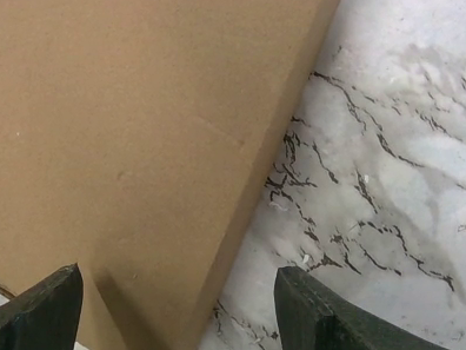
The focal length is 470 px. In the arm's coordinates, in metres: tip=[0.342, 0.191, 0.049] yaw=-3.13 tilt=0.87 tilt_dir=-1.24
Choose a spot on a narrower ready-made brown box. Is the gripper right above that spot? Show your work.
Narrower ready-made brown box: at (117, 74)
Going straight down, the gripper lands at: (177, 274)
Offset right in the image ≈ -0.019 m
Offset up in the image ≈ 0.064 m
Image right, in the arm's axes = (cos(yaw), sin(yaw)) = (cos(-3.13), sin(-3.13)) = (-1.000, -0.012)
Image up, in the arm's axes = (-sin(yaw), cos(yaw)) = (0.012, -1.000)
Move = offset right × image right + offset up × image up = -0.019 × (-1.000, -0.012) + 0.064 × (0.012, -1.000) = (0.020, -0.064) m
Goal = tip + move = (0.342, 0.191) + (0.020, -0.064) = (0.362, 0.127) m
Length of the move = √(0.020² + (-0.064)²) = 0.067 m
Lined up (within 0.02 m)? 0.067 ≥ 0.02, so no
